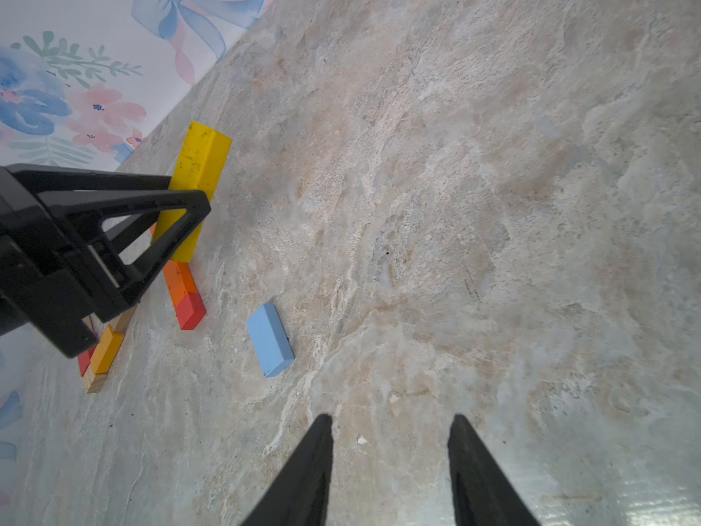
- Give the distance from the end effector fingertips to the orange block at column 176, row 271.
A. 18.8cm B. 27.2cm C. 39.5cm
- C
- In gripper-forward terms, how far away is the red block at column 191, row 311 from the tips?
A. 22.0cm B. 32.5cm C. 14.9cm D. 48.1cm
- A
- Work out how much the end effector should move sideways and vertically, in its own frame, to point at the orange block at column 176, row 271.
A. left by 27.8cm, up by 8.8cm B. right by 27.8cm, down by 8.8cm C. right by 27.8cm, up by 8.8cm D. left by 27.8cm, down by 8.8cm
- D
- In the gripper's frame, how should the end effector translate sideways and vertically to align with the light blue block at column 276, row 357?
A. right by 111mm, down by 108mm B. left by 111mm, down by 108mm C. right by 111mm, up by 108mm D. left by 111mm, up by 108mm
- B
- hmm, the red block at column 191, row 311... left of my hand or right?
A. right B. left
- B
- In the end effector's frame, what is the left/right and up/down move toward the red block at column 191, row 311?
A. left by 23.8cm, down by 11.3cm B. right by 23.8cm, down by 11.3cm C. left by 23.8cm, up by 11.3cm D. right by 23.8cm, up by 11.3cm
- A
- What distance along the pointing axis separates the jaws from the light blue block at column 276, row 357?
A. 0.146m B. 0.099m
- A
